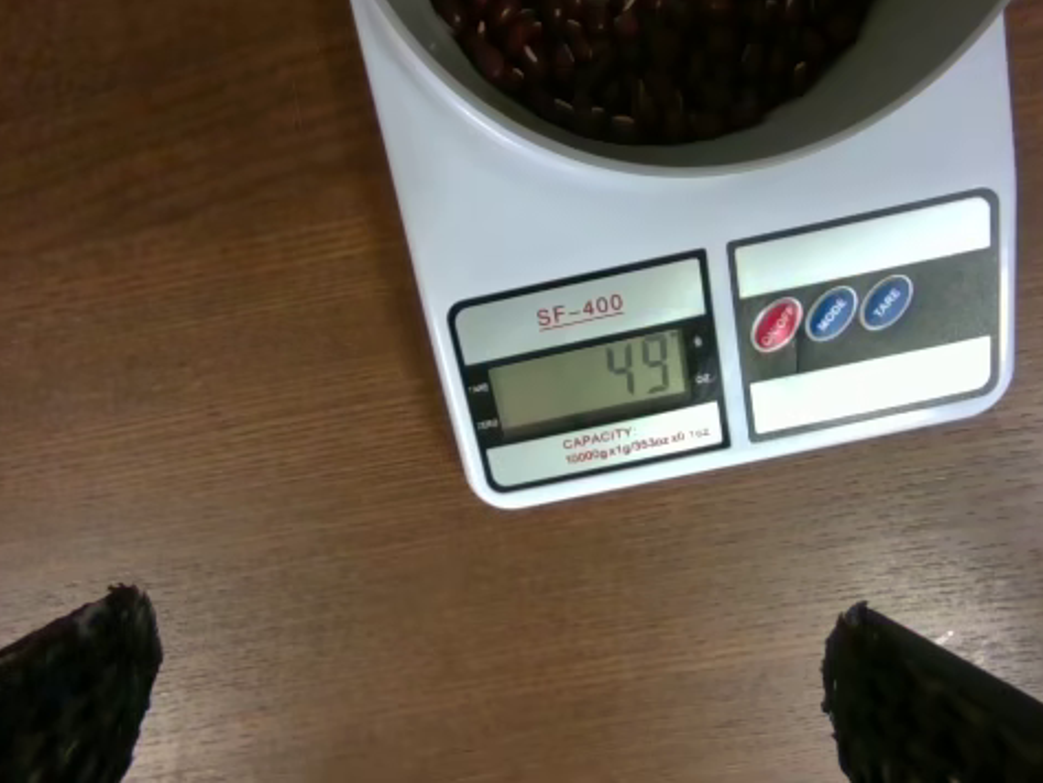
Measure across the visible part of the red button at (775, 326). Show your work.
Actual span ≈ 1.6 cm
Opposite edges: (755, 348), (798, 304)
Span in the image = √((798 − 755)² + (348 − 304)²) = 62 px
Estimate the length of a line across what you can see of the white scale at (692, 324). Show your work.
Actual span ≈ 15.3 cm
Opposite edges: (411, 251), (1015, 205)
Span in the image = √((1015 − 411)² + (251 − 205)²) = 606 px
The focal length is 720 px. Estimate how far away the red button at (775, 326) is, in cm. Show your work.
Distance = focal length × actual span ÷ span in the image = 720 × 1.6 ÷ 62 = 18.6 cm
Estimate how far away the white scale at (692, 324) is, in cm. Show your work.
Distance = focal length × actual span ÷ span in the image = 720 × 15.3 ÷ 606 = 18.2 cm
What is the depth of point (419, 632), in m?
0.23
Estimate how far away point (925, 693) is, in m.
0.08
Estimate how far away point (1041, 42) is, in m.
0.19
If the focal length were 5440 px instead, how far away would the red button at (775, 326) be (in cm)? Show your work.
Distance = focal length × actual span ÷ span in the image = 5440 × 1.6 ÷ 62 = 140.4 cm
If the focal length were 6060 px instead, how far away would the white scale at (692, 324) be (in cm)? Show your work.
Distance = focal length × actual span ÷ span in the image = 6060 × 15.3 ÷ 606 = 153.0 cm
